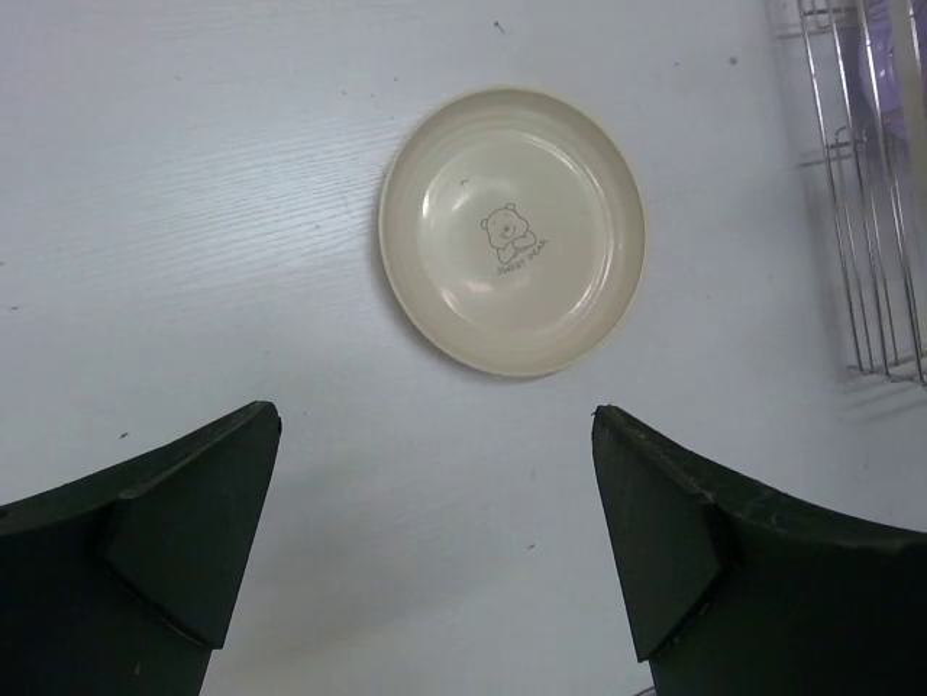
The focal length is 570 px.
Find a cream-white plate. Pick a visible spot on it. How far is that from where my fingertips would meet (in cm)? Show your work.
Where the fingertips would meet: at (432, 417), depth ≈ 14.9 cm
Cream-white plate: at (513, 210), depth ≈ 41.1 cm
Forward = object depth - fingertip depth = 41.1 - 14.9 = 26.2 cm
Right of the fingertips ≈ 4.9 cm
Down from the fingertips ≈ -12.0 cm
Distance = sqrt(forward^2 + right^2 + down^2) = sqrt(26.2^2 + 4.9^2 + (-12.0)^2) = 29.2 cm
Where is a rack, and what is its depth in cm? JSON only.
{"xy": [874, 170], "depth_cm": 50.3}
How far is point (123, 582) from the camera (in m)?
0.084
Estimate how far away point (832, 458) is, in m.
0.502
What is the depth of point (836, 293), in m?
0.496
